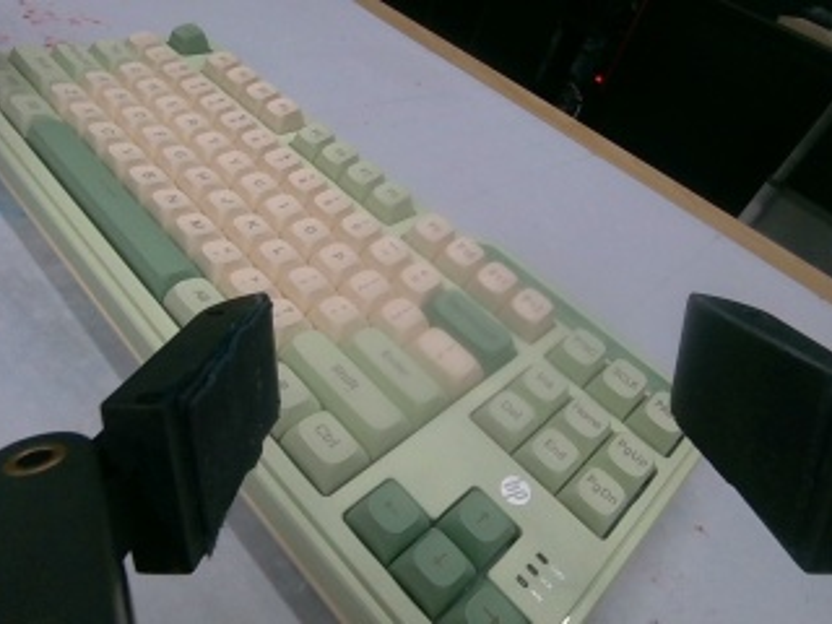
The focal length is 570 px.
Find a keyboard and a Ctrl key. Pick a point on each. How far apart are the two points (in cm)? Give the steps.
Keyboard: at (464, 482), depth ≈ 17.7 cm
Ctrl key: at (323, 448), depth ≈ 16.7 cm
Offset across the image ≈ 4.4 cm
Depth offset = 17.7 - 16.7 = 1.0 cm
Total distance = sqrt(offset across the image^2 + depth offset^2) = sqrt(4.4^2 + 1.0^2) = 4.5 cm
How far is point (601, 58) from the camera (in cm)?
187.1
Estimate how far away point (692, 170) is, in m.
1.670
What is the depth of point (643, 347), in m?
0.297
